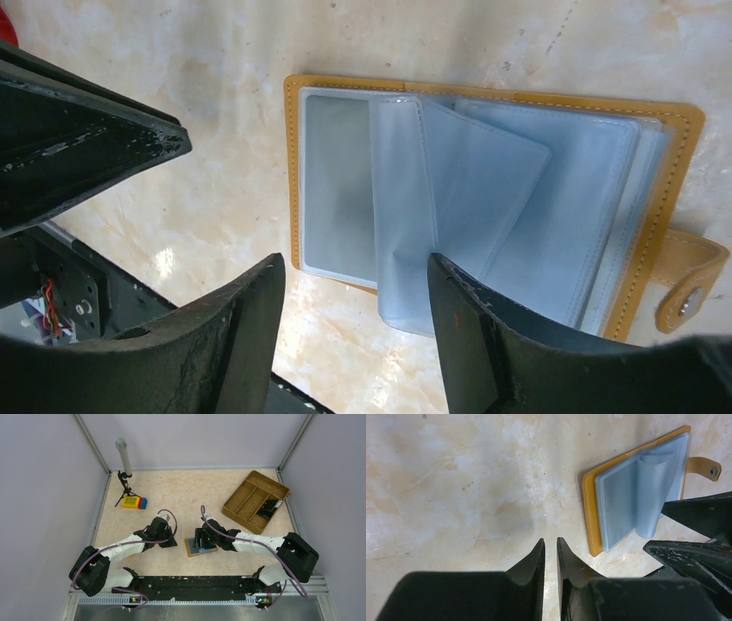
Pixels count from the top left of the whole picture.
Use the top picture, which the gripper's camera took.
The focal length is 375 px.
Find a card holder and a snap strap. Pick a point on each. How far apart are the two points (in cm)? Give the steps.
Card holder: at (337, 190), depth ≈ 17.5 cm
Snap strap: at (686, 280), depth ≈ 12.6 cm
Gap in the image plane ≈ 12.7 cm
Depth gap = 17.5 − 12.6 = 4.9 cm
Straight-line distance = √(gap in the image plane² + depth gap²) = √(12.7² + 4.9²) = 13.6 cm
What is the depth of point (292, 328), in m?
0.234
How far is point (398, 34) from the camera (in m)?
0.152
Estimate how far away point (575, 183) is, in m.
0.131
